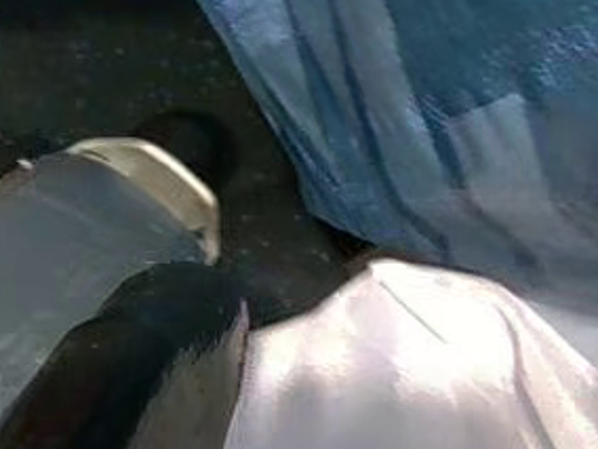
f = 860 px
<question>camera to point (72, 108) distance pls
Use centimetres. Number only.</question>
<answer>62.1</answer>
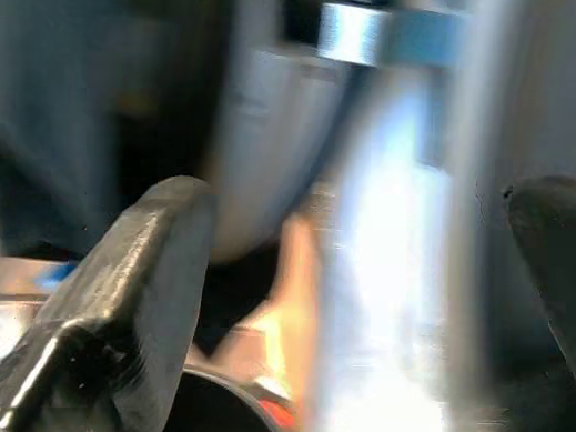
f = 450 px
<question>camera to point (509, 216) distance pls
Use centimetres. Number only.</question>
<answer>9.7</answer>
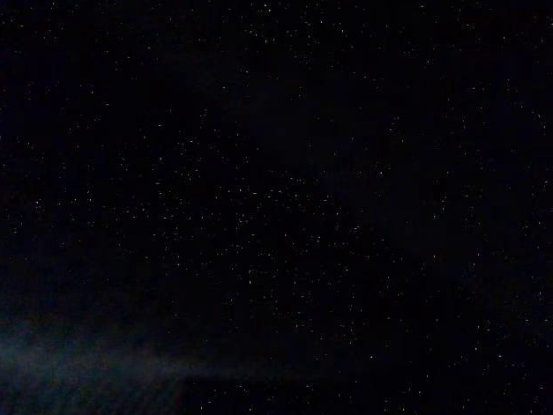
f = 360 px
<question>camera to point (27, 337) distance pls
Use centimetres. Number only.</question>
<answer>5.5</answer>
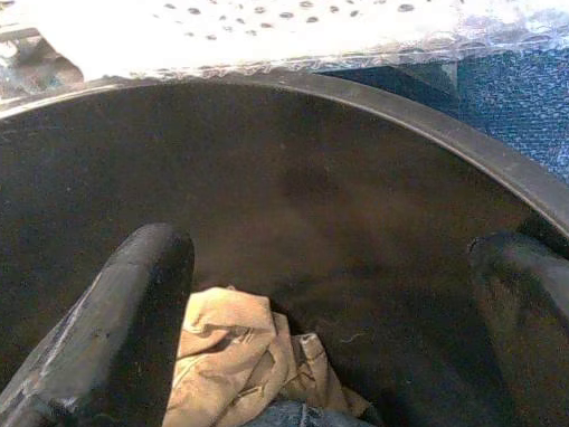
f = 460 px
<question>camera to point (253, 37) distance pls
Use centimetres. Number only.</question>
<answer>14.8</answer>
